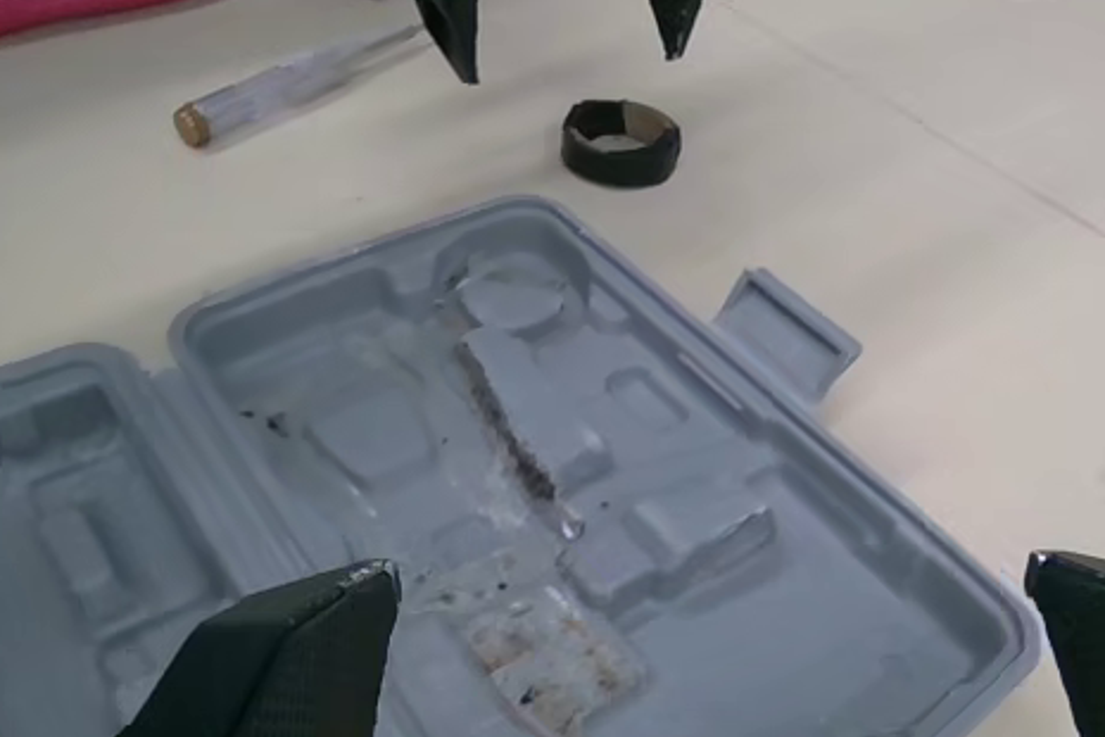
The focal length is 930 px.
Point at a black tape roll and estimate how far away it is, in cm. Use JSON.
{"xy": [616, 141], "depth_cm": 35.1}
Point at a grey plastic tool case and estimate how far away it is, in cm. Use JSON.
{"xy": [685, 640], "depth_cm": 20.4}
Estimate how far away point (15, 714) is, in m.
0.180
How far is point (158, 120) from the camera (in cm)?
33.5
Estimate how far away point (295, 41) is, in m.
0.383
